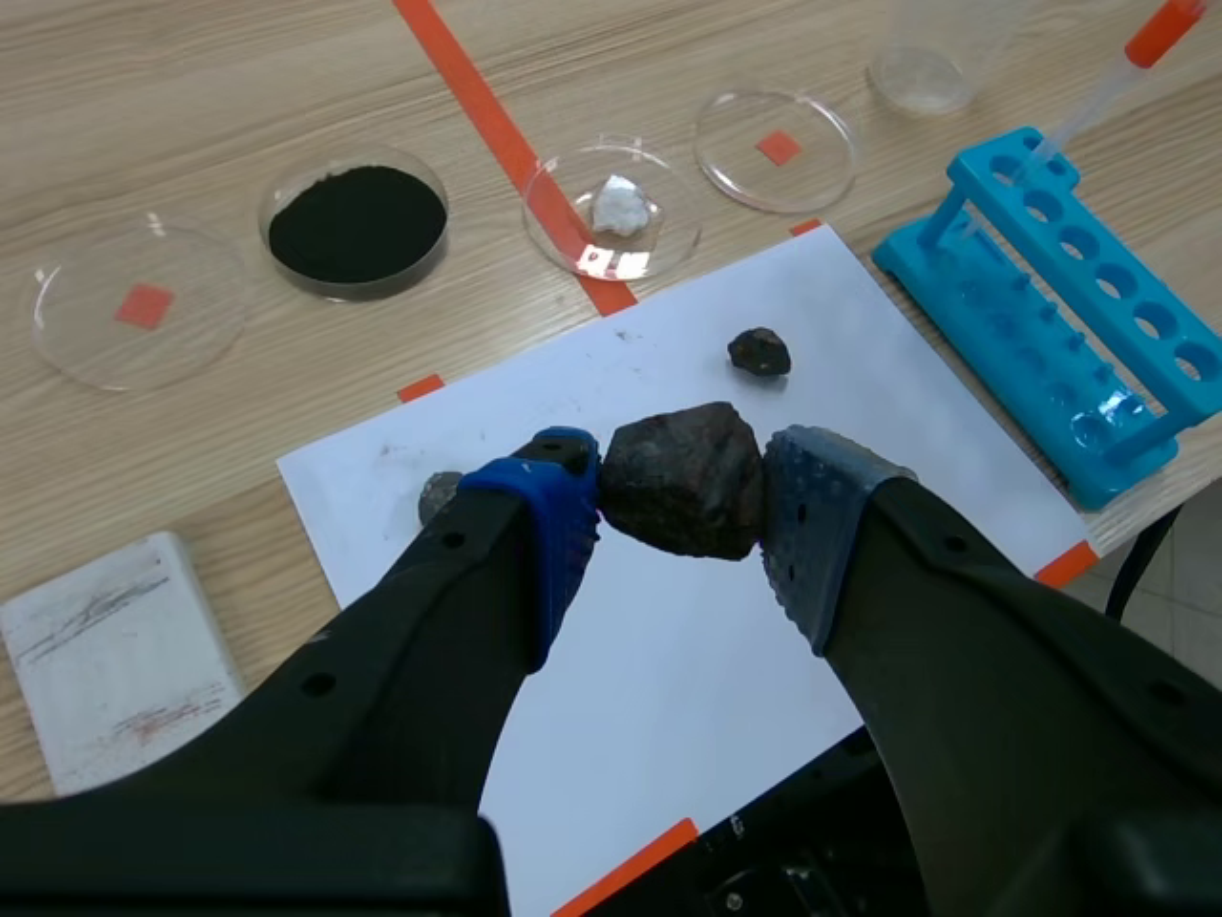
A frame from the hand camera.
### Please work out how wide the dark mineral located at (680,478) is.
0.030 metres

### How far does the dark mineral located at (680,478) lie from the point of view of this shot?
0.130 metres

